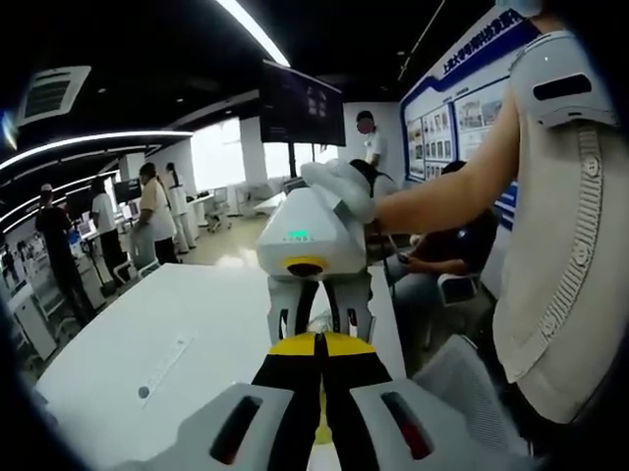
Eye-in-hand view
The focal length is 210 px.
<question>What's the distance to the spot at pixel (151, 256) from the camera position?</question>
<answer>approx. 153.9 cm</answer>
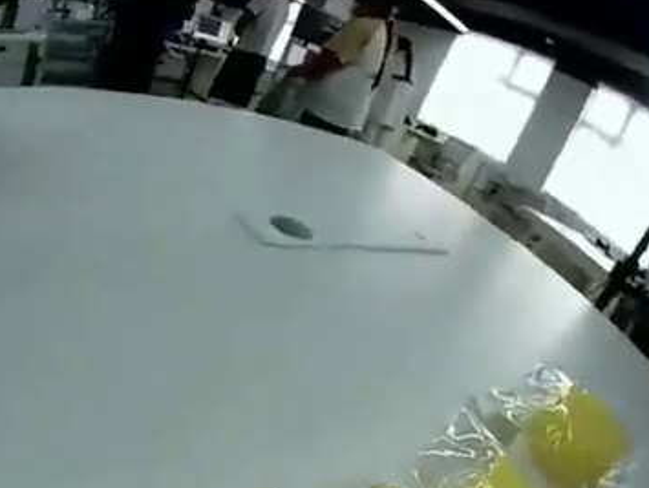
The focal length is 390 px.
<question>What's the distance to the spot at pixel (88, 22) from the camera position?</question>
<answer>approx. 210.3 cm</answer>
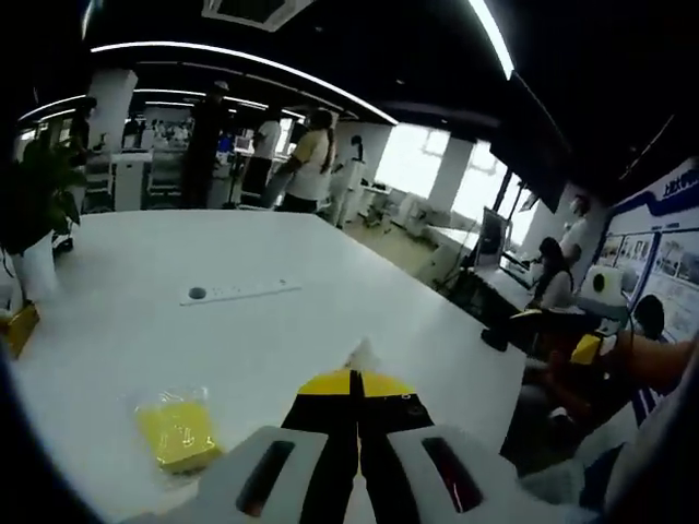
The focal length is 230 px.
<question>What's the distance to the spot at pixel (309, 330) from the camera position?</question>
<answer>approx. 43.1 cm</answer>
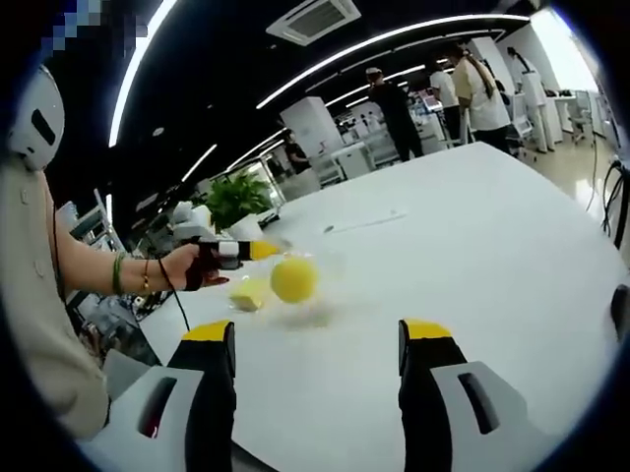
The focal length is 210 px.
<question>What's the distance to the spot at pixel (174, 314) from the camera position?</question>
<answer>approx. 63.5 cm</answer>
